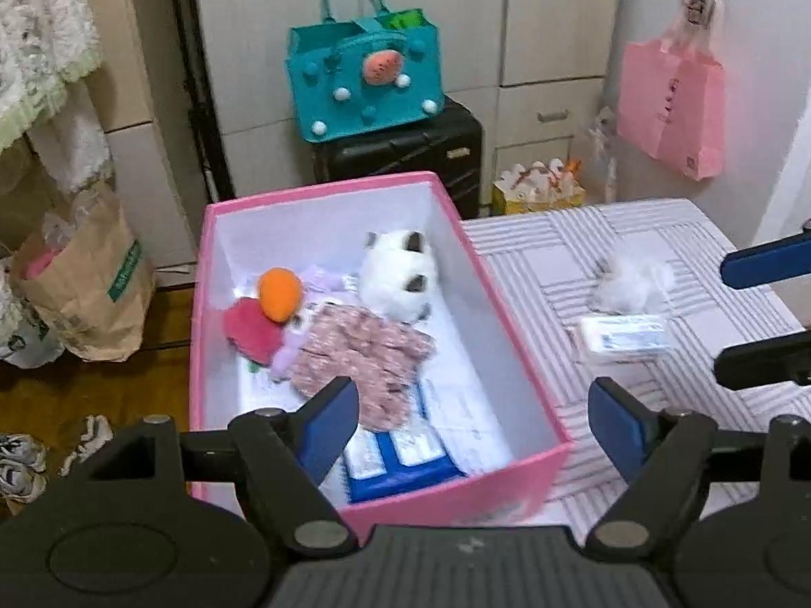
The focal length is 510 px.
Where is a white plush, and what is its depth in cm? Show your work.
Position in the image: (397, 273)
Endpoints: (362, 261), (436, 286)
Apparent size = √((436 - 362)² + (286 - 261)²) = 78 px
Real size ≈ 6.8 cm
Depth = focal length · real size / apparent size = 510 · 6.8 / 78 = 44.5 cm
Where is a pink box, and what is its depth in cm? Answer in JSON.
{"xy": [506, 327], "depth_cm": 33.4}
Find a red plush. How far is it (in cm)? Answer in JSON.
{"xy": [250, 327], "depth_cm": 38.8}
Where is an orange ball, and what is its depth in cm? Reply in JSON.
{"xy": [277, 293], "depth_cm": 39.5}
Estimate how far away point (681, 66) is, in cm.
101.1
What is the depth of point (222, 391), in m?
0.327
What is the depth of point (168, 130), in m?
1.095
